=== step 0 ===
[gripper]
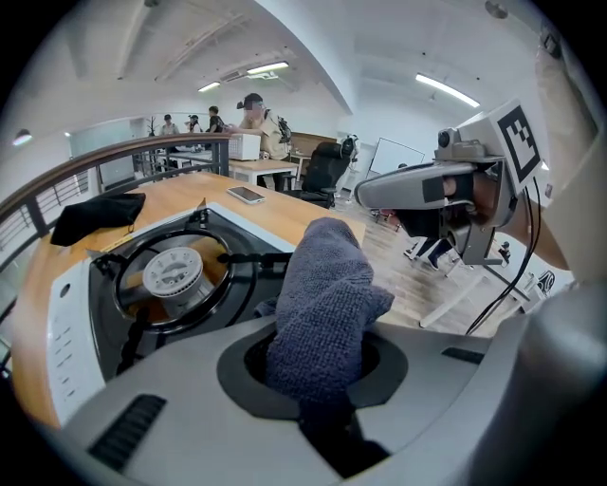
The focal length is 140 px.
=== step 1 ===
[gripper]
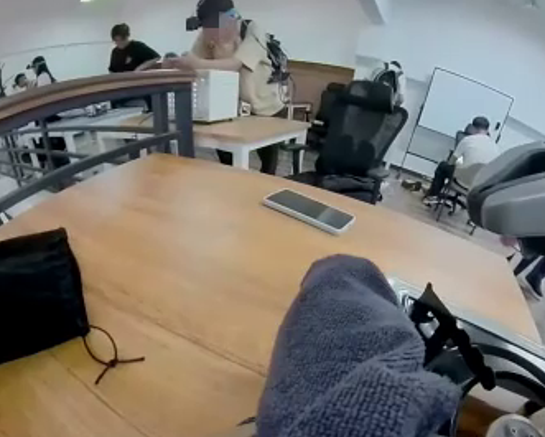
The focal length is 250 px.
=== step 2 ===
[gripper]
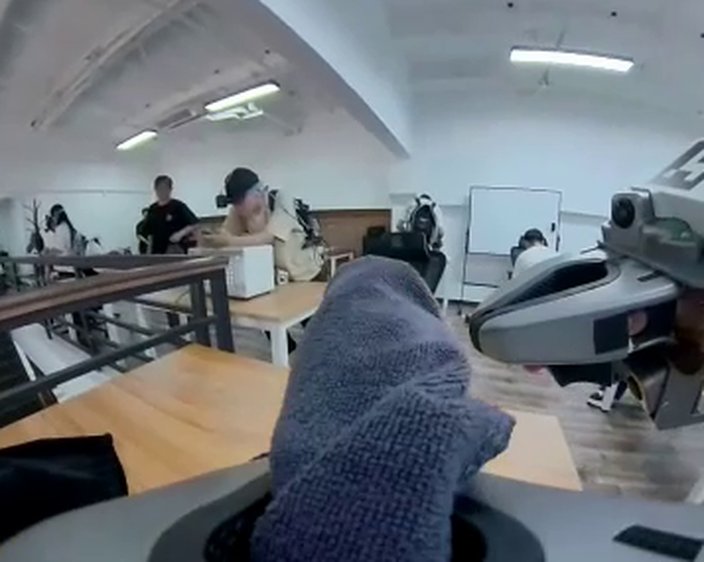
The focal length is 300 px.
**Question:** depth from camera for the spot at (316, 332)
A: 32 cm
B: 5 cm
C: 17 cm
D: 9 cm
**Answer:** D: 9 cm

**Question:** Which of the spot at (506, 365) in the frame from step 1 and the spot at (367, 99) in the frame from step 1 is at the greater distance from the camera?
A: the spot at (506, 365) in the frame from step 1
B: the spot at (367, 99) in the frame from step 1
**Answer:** B: the spot at (367, 99) in the frame from step 1

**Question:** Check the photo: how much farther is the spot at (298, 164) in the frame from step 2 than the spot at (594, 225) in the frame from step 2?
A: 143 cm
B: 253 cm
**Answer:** A: 143 cm

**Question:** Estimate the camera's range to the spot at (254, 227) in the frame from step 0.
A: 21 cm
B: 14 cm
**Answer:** A: 21 cm

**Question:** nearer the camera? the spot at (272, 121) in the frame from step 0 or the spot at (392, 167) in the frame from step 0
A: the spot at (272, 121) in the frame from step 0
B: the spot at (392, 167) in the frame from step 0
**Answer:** A: the spot at (272, 121) in the frame from step 0

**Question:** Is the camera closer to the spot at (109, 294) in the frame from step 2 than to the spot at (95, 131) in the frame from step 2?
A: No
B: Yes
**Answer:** B: Yes

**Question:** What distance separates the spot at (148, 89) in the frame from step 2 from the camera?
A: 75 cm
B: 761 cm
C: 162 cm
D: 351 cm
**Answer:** D: 351 cm

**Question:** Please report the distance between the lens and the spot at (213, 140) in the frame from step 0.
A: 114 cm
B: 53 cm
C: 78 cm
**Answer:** C: 78 cm

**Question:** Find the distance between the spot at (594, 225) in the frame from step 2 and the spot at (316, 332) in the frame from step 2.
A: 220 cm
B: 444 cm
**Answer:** B: 444 cm

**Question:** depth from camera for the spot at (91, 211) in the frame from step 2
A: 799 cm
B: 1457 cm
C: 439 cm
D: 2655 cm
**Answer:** C: 439 cm

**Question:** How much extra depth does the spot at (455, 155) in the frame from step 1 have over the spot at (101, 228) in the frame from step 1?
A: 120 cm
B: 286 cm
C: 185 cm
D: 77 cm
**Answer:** C: 185 cm

